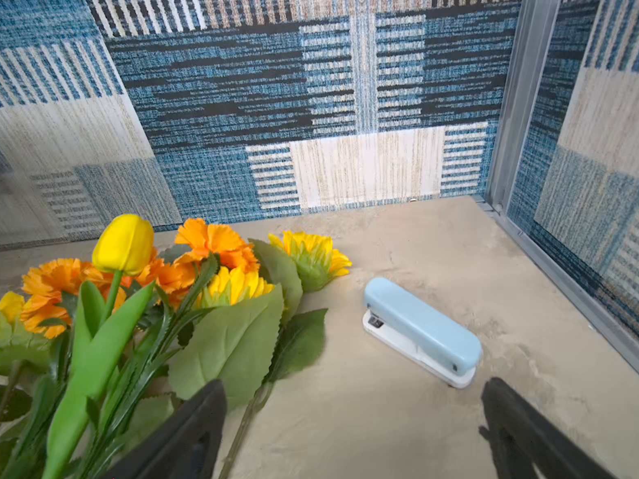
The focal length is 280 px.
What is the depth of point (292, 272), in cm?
26.1
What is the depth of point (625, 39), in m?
0.270
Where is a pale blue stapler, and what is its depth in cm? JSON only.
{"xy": [421, 330], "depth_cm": 22.4}
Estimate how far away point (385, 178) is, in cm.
48.2
